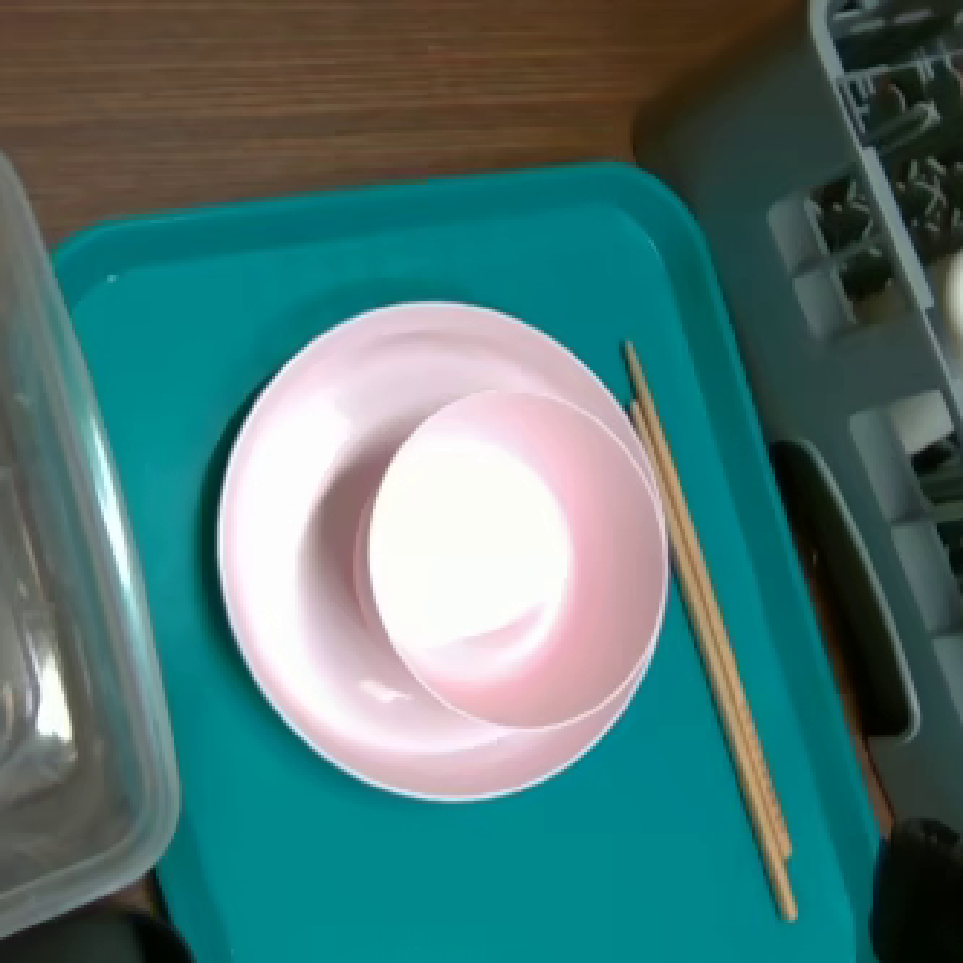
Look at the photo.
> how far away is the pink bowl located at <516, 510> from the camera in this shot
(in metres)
0.377
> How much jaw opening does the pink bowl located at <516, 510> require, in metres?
0.114
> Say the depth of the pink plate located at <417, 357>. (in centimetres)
36.3
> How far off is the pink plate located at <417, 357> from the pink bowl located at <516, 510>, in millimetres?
72
